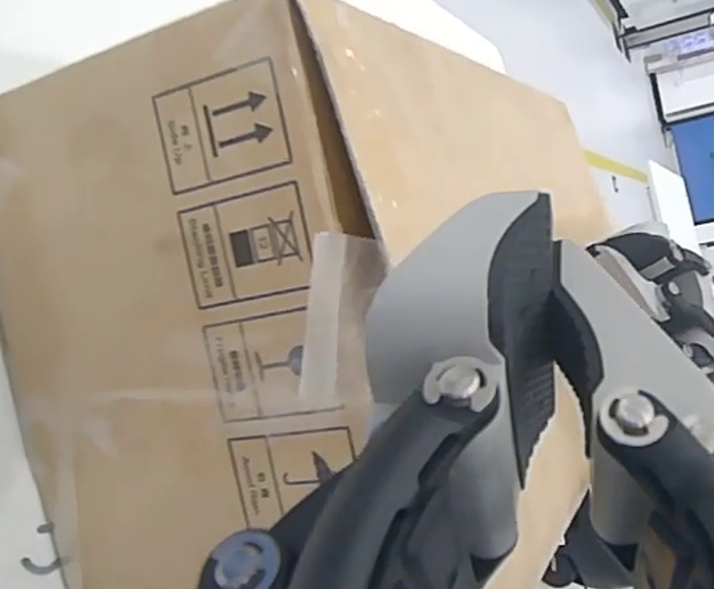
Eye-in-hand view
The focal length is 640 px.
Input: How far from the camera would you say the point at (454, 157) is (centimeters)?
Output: Looks like 23.8 cm.
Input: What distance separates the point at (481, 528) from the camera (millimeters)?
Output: It's about 94 mm away.
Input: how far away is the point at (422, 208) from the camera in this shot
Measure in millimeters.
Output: Depth: 209 mm.
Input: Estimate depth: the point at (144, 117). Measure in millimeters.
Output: Looks like 230 mm.
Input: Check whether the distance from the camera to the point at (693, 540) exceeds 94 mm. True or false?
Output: False.
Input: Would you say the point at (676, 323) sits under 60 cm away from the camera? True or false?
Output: True.
